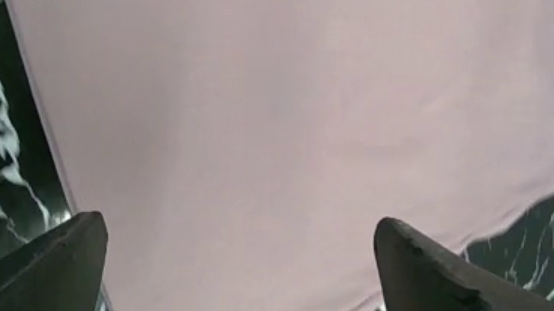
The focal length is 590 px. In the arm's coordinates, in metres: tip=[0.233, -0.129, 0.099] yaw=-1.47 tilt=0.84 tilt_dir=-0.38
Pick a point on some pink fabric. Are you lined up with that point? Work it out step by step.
Pink fabric: at (313, 11)
Spot straight below the gripper: (134, 169)
Error right in the picture: about 0.079 m
Error up in the picture: about 0.064 m
Picture right, in the arm's axes = (cos(yaw), sin(yaw)) = (cos(-1.47), sin(-1.47)) = (0.101, -0.995)
Picture up, in the arm's axes = (-sin(yaw), cos(yaw)) = (0.995, 0.101)
Move = error right * picture right + error up * picture up = 0.079 * (0.101, -0.995) + 0.064 * (0.995, 0.101) = (0.072, -0.072) m
Goal = tip + move = (0.233, -0.129) + (0.072, -0.072) = (0.305, -0.201) m
Length of the move = sqrt(0.072^2 + (-0.072)^2) = 0.102 m
Lined up (within 0.02 m)? 0.102 >= 0.02, so no
